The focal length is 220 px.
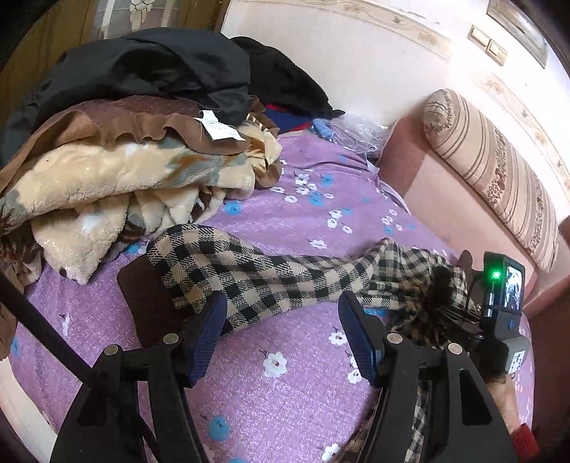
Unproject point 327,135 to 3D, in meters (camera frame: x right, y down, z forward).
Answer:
(0.119, -0.279, 0.538)

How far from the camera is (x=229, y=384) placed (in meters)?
0.156

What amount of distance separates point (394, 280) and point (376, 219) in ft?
0.491

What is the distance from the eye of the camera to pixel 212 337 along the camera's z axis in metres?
0.087

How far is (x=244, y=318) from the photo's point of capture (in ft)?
0.621

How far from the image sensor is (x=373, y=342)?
72 mm

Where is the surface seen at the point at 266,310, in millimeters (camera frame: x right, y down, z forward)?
(-17, 70, 206)

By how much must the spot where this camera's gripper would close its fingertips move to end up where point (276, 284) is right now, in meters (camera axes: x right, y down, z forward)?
(-0.007, 0.009, 0.077)

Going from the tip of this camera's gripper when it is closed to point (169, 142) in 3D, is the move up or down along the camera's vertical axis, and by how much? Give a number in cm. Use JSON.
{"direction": "up", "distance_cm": 11.4}

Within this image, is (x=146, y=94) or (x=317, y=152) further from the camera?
(x=317, y=152)

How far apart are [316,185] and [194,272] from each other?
0.944ft

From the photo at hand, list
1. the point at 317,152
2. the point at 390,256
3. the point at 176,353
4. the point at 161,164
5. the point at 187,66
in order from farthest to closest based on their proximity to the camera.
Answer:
1. the point at 317,152
2. the point at 390,256
3. the point at 187,66
4. the point at 161,164
5. the point at 176,353

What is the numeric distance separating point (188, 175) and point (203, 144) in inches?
1.27

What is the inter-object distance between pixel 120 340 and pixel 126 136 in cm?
17.3

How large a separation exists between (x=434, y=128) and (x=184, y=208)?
580mm

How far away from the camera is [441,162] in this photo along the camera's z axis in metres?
0.448

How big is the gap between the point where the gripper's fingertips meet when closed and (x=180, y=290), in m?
0.095

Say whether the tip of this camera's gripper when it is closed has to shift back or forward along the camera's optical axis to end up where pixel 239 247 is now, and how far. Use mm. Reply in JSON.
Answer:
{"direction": "forward", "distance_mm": 66}

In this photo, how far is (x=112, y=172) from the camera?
0.113 metres

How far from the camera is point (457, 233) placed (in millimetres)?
479

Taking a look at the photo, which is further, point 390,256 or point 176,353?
point 390,256

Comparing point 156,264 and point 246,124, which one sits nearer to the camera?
point 156,264

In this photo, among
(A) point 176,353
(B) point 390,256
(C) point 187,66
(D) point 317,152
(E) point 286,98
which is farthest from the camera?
(E) point 286,98

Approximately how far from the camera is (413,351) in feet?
0.206

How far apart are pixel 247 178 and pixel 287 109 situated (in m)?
0.396

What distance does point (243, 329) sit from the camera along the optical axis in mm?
197

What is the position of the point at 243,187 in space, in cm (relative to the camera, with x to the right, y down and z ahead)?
(-4.7, -6.0, 25.2)
